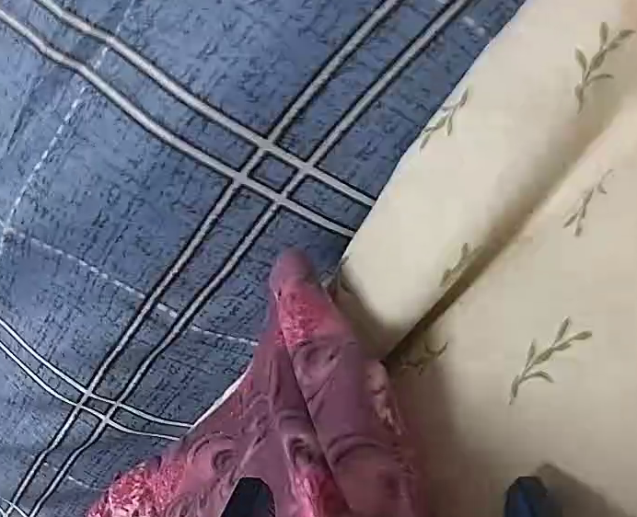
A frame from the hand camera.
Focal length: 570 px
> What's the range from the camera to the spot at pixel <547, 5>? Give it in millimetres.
140 millimetres.
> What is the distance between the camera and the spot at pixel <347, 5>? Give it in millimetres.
154 millimetres.
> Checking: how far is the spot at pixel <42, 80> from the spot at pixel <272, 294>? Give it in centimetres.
11.6 centimetres.
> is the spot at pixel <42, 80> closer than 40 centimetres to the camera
Yes.
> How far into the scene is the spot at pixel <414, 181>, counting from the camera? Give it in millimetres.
169 millimetres.
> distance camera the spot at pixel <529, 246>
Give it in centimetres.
14.8 centimetres.
